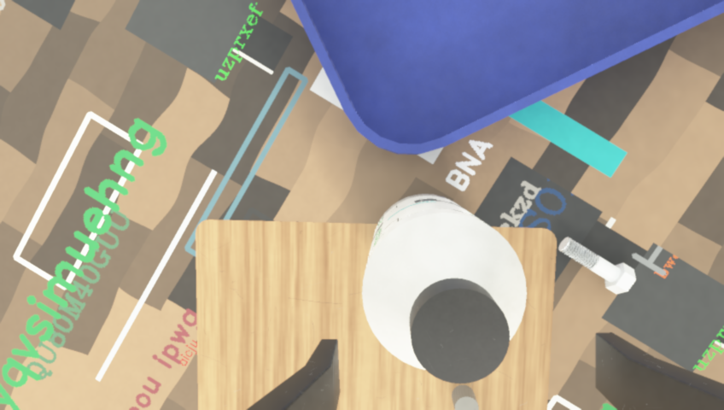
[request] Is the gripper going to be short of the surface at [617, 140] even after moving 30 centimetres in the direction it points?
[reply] no
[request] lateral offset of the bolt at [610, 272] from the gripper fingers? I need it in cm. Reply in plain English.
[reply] The horizontal offset in the image from the tool tip to the bolt at [610, 272] is 11.0 centimetres to the right.
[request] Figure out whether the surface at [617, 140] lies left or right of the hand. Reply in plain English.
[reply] Horizontally, the surface at [617, 140] is offset from the gripper to the right.
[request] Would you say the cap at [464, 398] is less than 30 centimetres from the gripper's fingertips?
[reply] yes
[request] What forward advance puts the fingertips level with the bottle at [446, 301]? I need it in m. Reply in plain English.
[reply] The approach depth from the fingertips to the bottle at [446, 301] is about 0.006 metres.
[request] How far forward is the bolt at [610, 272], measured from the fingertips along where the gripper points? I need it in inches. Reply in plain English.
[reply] The fingertips would come level with the bolt at [610, 272] after a forward move of 5.7 inches.
